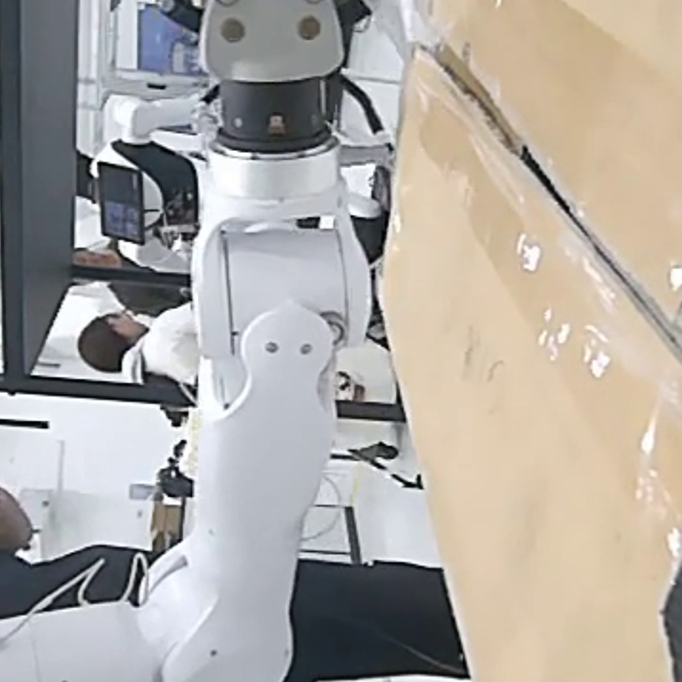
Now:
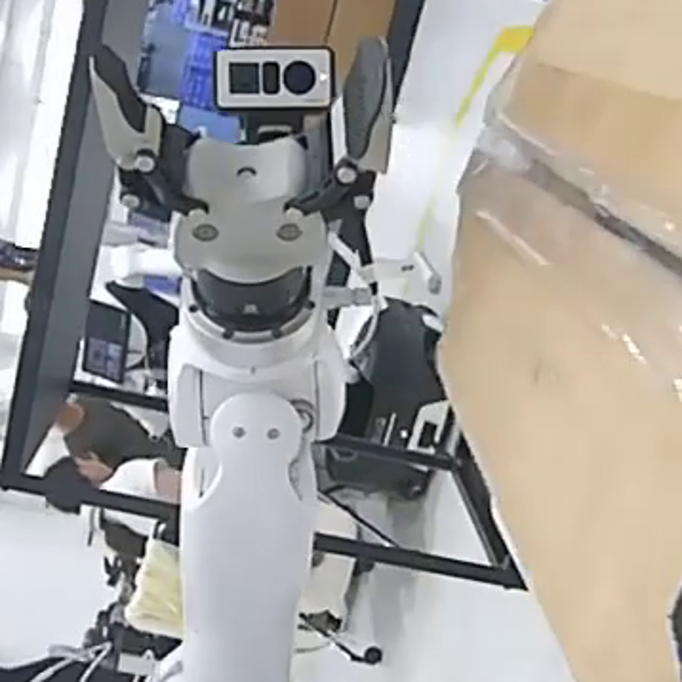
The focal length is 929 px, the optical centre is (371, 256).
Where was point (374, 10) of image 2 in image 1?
out of view
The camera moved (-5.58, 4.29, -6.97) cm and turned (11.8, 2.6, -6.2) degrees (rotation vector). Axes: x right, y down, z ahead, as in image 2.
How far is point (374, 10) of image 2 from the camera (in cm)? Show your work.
Same point in image 1: out of view, so can't triangulate
Depth by eye ≈ 97.4 cm
